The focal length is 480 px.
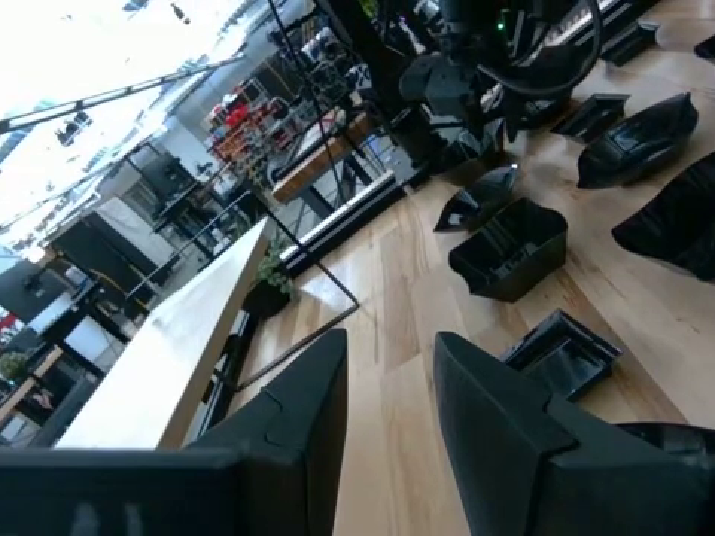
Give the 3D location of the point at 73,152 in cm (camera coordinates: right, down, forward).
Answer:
(-244.2, -99.3, 411.4)

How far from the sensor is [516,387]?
0.254 ft

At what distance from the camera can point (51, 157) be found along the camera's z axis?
4.05m

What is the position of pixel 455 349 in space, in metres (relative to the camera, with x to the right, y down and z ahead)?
(0.019, 0.016, 0.095)

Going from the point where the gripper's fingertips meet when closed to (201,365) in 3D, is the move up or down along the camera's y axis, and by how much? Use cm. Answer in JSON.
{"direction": "down", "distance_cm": 4.4}

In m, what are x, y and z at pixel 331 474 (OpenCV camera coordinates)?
(-0.004, 0.034, 0.079)

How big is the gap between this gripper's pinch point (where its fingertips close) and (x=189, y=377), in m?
0.23

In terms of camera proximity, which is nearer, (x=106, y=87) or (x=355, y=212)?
(x=355, y=212)

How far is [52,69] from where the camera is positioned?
3.91 meters

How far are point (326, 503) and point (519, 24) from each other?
468 mm

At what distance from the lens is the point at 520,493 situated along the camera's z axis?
6.6 cm

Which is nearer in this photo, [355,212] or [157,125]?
[355,212]

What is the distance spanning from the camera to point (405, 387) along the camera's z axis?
15.65 inches

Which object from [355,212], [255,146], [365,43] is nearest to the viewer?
[365,43]

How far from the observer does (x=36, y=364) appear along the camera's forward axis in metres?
3.01

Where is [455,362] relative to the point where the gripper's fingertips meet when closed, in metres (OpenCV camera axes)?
(0.009, -0.002, -0.019)

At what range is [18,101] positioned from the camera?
3861 mm

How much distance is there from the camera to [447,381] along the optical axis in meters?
0.10

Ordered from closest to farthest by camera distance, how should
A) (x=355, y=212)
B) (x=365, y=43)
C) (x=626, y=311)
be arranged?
(x=626, y=311) < (x=365, y=43) < (x=355, y=212)

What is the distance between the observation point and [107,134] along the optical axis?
420.5 cm

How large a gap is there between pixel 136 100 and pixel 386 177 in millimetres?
4213

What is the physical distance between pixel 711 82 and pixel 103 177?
451.1 cm

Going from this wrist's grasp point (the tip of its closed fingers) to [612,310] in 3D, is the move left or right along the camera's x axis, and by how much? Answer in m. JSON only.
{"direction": "right", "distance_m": 0.156}

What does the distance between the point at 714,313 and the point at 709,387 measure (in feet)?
0.16

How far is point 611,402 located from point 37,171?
4.76 meters

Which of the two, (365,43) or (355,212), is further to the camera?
(355,212)

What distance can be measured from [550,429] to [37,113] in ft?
16.02
